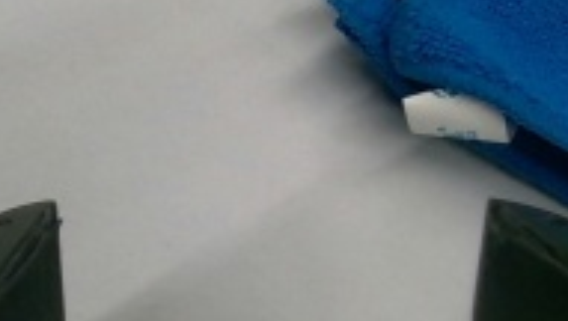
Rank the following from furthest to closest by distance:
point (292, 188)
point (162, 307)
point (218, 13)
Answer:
point (218, 13)
point (292, 188)
point (162, 307)

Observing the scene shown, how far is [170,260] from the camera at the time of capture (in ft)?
0.46

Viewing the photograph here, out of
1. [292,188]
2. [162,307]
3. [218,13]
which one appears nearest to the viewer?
[162,307]

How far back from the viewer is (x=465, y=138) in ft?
0.56

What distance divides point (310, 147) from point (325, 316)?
44mm

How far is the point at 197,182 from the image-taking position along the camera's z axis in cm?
15.2

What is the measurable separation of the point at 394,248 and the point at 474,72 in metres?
0.05

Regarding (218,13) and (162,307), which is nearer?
(162,307)

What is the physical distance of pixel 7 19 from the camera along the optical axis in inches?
6.45

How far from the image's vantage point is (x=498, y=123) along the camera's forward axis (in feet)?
0.55

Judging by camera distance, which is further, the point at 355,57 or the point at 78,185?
the point at 355,57

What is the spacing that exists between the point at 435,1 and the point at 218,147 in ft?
0.24

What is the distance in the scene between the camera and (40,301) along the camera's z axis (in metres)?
0.08

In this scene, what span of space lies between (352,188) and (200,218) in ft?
0.13

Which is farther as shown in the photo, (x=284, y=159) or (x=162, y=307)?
(x=284, y=159)

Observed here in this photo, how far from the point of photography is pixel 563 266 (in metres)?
0.08

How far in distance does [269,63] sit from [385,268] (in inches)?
2.48

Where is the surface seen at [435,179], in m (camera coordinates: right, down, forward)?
(0.037, 0.005, 0.169)

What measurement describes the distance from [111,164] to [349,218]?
58 mm

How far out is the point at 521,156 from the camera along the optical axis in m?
0.18

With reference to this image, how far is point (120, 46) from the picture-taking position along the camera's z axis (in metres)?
0.17

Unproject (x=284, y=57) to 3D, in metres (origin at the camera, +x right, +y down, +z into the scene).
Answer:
(-0.001, -0.028, 0.179)

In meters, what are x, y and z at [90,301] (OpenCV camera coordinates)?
(-0.040, 0.029, 0.130)
